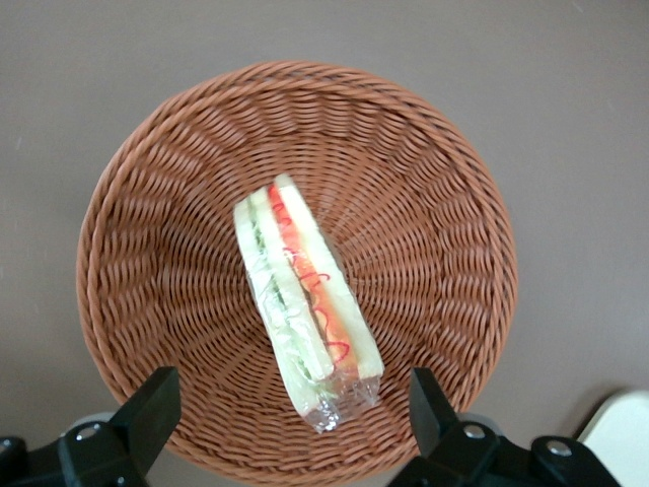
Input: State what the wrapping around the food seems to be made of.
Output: Clear plastic
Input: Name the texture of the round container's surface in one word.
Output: Woven
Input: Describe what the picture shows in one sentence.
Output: A plastic-wrapped sandwich lies in a round brown wicker basket on a grey surface, with black gripper fingers at the bottom of the view.
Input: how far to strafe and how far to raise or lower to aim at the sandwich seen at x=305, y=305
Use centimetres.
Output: Right by 0.1 centimetres and up by 1.2 centimetres.
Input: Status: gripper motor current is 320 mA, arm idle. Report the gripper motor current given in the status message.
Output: 320 mA
